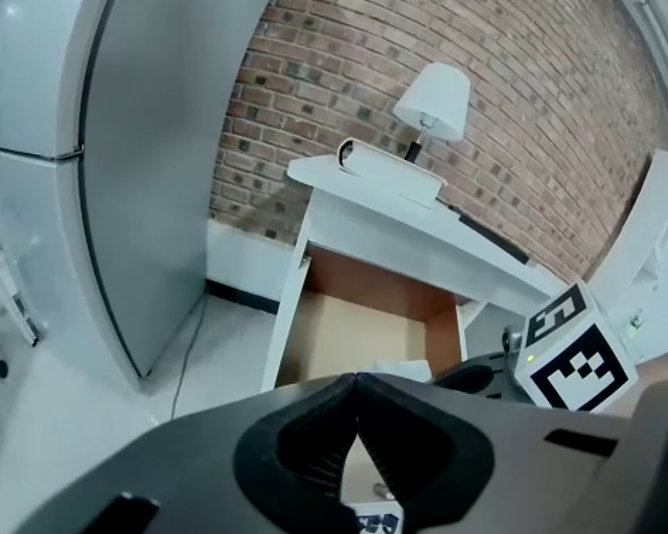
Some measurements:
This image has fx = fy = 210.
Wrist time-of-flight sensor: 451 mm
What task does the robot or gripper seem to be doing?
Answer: Handling items in a drawer
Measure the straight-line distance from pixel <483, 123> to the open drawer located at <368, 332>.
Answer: 843 millimetres
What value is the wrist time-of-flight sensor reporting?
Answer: 451 mm
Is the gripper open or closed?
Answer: Closed, or nearly so
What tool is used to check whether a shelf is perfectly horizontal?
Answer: A spirit level
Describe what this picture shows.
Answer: A black-fingered gripper points toward a white cabinet with an open drawer, with a white lamp on top, a brick wall behind and a large grey appliance that looks like a fridge on the left.
